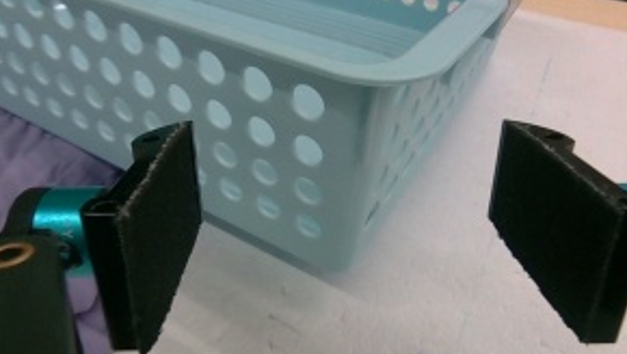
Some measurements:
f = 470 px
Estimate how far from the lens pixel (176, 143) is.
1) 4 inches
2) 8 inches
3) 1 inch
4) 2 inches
1
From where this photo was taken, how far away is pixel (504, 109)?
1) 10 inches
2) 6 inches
1
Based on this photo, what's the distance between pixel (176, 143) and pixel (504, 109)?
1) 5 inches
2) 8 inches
2
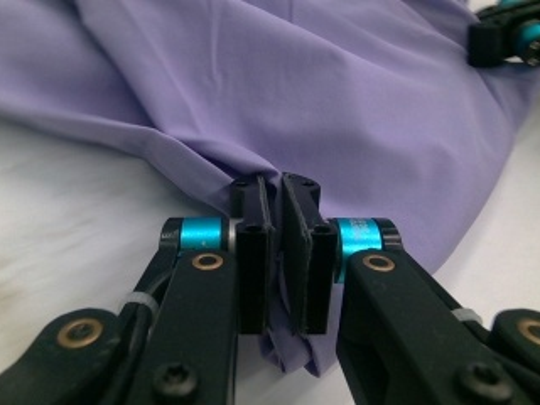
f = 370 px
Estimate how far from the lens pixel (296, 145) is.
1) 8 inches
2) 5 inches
2
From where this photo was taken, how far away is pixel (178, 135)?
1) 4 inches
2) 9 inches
1
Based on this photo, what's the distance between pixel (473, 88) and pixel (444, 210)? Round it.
4 inches
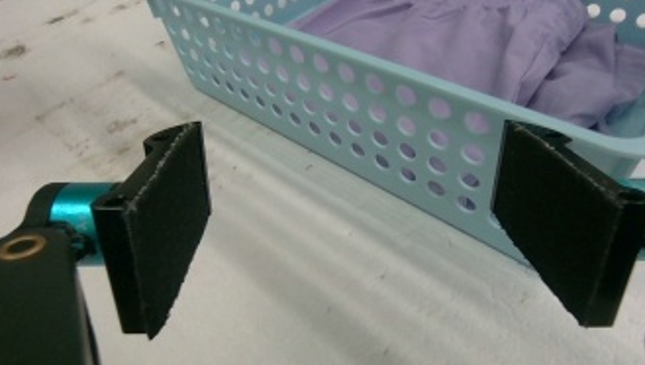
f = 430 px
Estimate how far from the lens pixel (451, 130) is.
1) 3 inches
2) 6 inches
2
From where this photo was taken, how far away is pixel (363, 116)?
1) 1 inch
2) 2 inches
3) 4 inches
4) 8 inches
4
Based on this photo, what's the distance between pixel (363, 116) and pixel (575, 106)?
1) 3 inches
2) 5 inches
2
